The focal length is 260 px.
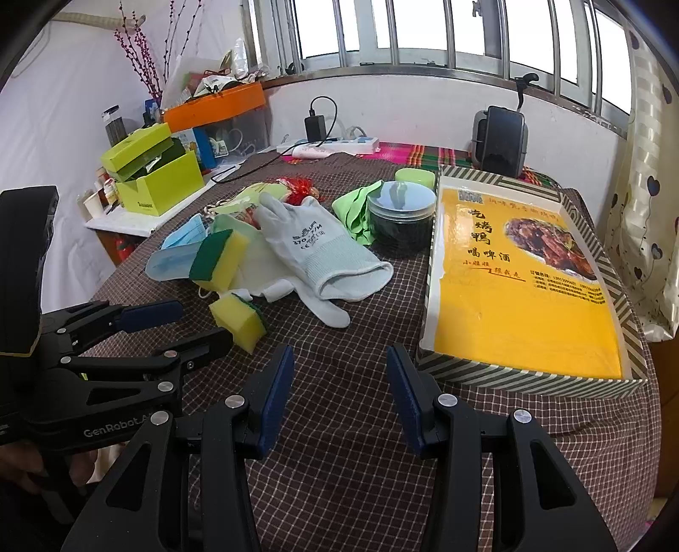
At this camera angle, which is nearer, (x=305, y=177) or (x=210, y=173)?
(x=305, y=177)

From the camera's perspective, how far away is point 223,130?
58.2 cm

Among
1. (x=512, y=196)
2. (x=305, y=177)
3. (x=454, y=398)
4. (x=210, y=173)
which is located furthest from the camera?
(x=210, y=173)

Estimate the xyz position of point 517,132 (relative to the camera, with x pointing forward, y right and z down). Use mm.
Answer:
(340, 338, -286)

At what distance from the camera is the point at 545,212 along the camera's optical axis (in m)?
0.305

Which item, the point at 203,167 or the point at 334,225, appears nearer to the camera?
the point at 334,225

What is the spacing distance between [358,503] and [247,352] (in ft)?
0.463

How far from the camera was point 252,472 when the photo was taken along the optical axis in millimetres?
130

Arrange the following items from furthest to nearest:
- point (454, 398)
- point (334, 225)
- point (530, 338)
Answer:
point (334, 225), point (530, 338), point (454, 398)

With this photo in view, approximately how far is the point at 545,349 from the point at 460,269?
4.52 inches

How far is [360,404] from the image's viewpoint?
6.39 inches

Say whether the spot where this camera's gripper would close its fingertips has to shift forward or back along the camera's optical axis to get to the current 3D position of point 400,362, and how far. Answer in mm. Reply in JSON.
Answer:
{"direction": "back", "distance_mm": 28}

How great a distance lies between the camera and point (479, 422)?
0.063 meters

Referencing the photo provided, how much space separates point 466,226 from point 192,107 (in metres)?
0.684

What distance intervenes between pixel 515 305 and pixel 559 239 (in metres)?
0.174

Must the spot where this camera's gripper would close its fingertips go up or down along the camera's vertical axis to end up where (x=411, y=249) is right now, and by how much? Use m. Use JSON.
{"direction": "up", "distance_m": 0.073}

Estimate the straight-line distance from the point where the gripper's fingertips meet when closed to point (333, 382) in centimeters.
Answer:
5.7

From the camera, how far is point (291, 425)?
15.3 centimetres

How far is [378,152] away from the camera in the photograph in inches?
21.82

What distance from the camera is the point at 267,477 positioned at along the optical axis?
12.7 centimetres

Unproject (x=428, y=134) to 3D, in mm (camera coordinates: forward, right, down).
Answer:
(564, 234, -386)

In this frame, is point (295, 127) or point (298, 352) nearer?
point (298, 352)

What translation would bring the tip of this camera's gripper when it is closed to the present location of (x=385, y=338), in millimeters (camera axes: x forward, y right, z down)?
(68, 36, 5)

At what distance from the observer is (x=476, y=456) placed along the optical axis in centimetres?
5.1

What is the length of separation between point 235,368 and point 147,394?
0.373ft

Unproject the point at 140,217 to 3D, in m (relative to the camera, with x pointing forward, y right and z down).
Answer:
(0.489, -0.483, -0.164)

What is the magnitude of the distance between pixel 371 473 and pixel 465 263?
0.209m
